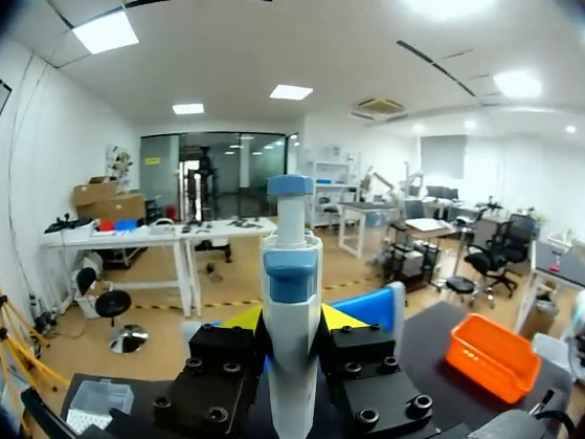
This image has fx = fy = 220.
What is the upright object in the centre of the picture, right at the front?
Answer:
a white and blue pipette
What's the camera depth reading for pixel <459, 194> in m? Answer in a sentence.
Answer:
I'd estimate 4.37 m.
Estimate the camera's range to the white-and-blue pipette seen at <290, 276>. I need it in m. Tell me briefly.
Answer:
Maybe 0.07 m.
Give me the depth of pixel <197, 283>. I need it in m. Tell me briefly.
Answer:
Roughly 2.07 m.
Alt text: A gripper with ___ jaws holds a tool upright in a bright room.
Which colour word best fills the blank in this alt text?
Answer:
black
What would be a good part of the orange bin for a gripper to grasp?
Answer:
its rim
